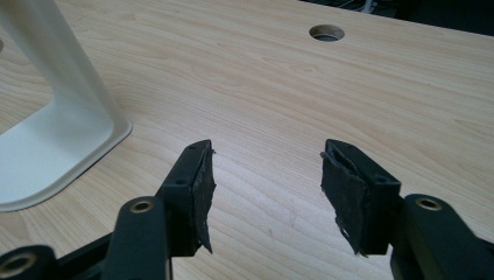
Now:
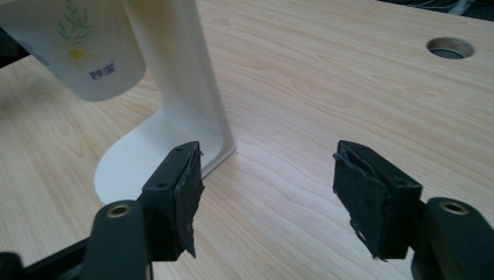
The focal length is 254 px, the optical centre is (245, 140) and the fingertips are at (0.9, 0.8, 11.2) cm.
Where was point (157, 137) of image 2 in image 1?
[48, 129]
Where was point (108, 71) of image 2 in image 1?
out of view
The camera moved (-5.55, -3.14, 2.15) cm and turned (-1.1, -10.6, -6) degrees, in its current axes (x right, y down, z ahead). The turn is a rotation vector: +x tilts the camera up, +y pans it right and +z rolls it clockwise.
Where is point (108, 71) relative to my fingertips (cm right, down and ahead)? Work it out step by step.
Same point in image 1: out of view, so can't triangulate
Depth ≈ 15.1 cm
Right of the camera = (x − centre x) × depth ÷ focal length = (108 − 245) × 15.1 ÷ 254 = -8.1 cm
Down from the camera = (y − centre y) × depth ÷ focal length = (71 − 140) × 15.1 ÷ 254 = -4.1 cm
Offset = (right, down, depth) − fingertips = (-8.1, -4.1, 15.1) − (0.9, 0.8, 11.2) = (-9.0, -4.9, 3.9) cm
Is that point where the fingertips would close? no
